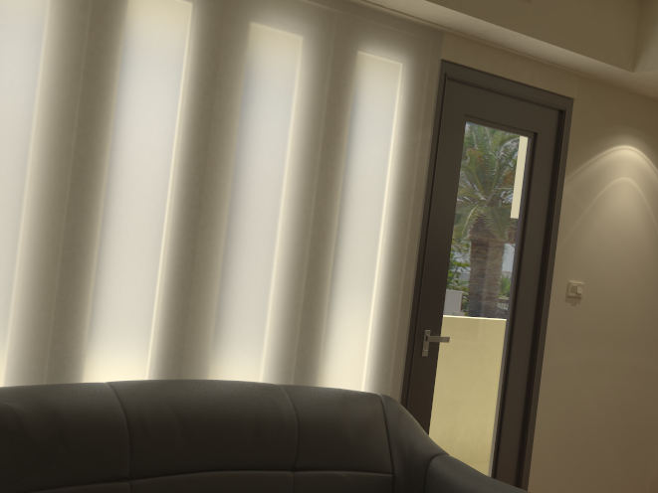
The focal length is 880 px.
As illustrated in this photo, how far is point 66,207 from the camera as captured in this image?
10.6ft

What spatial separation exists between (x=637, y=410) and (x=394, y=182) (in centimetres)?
240

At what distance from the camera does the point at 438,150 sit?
4.32 m

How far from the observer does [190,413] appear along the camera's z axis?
3171 millimetres

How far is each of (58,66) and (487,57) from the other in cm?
219

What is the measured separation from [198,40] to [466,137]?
159 cm

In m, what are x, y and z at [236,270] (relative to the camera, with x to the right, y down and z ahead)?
(-0.39, 0.10, 3.68)

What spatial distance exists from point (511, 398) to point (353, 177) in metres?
1.62

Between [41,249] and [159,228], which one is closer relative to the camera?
[41,249]

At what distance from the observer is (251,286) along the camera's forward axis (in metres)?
3.72

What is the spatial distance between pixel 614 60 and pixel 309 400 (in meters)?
2.45

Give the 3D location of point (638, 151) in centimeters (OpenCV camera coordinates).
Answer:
(183, -56, 524)

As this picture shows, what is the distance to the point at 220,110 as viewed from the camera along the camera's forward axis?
3.58 m

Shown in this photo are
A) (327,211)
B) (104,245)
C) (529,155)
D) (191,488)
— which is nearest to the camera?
(191,488)

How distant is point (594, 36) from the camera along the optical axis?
448 centimetres

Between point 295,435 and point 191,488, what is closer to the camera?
point 191,488

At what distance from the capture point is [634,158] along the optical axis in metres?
5.22

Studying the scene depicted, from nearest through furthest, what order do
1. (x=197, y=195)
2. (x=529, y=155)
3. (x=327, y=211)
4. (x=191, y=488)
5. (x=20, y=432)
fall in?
(x=20, y=432) → (x=191, y=488) → (x=197, y=195) → (x=327, y=211) → (x=529, y=155)

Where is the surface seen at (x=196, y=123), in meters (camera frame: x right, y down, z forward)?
(-0.53, -0.49, 3.53)

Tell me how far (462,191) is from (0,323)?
2369 mm

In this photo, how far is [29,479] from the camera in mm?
2793

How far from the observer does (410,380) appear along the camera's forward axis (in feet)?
14.1

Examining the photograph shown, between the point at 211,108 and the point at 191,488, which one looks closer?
the point at 191,488
